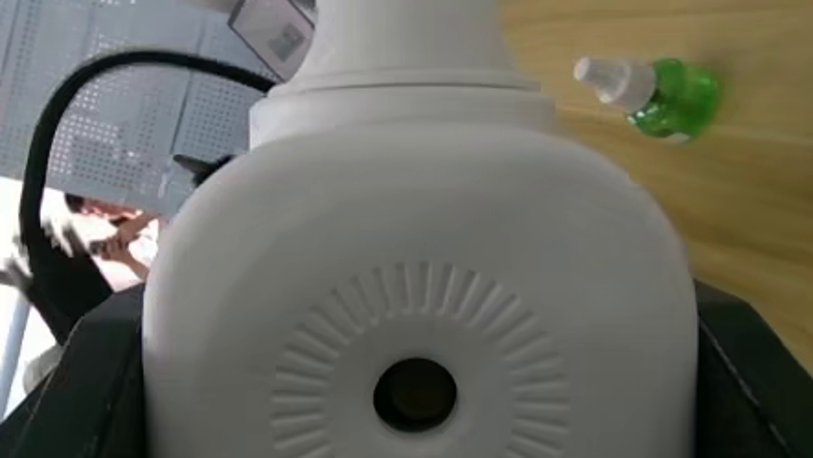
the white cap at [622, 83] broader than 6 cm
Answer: no
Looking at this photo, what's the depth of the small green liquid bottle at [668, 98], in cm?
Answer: 40.0 cm
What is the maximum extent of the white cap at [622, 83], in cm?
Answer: 3.8 cm
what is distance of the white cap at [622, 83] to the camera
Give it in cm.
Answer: 39.0 cm
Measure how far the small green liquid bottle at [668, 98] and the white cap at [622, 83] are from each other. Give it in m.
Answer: 0.032 m
